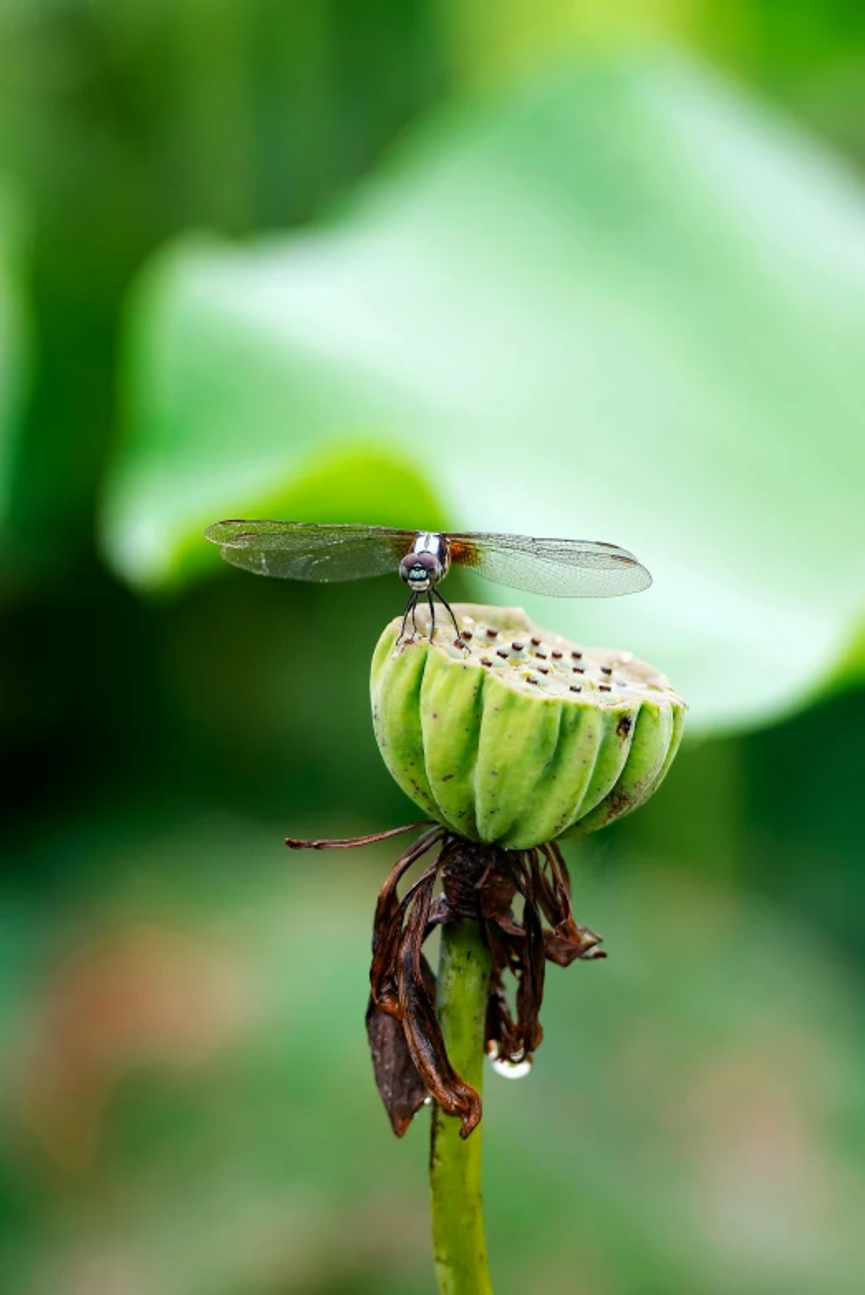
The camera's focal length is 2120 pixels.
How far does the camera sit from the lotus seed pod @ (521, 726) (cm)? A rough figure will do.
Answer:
34 cm
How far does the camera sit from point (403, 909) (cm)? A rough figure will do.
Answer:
34 cm
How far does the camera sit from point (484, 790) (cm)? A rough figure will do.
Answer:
33 cm
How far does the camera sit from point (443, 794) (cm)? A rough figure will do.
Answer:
34 cm
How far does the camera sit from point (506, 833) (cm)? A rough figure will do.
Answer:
34 cm
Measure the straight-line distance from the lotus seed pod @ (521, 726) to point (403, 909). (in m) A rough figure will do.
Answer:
0.04 m
